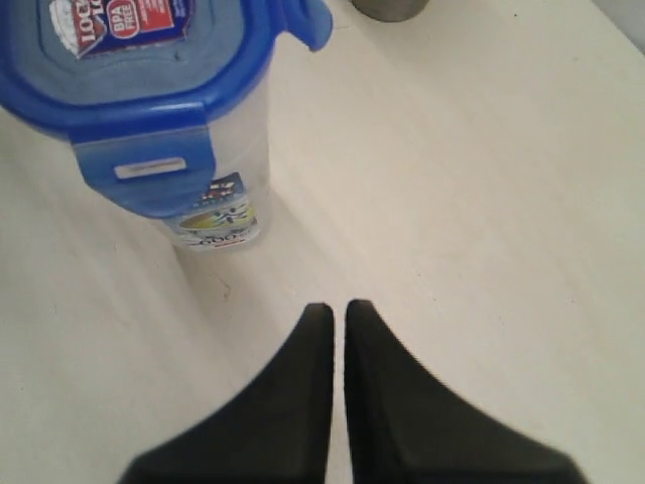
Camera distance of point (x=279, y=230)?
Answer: approx. 299 millimetres
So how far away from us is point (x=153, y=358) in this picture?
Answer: approx. 273 millimetres
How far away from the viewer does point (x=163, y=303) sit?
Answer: approx. 282 millimetres
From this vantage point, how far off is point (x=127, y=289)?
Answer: approx. 282 millimetres
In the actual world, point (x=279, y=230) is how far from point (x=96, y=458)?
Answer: approx. 152 millimetres
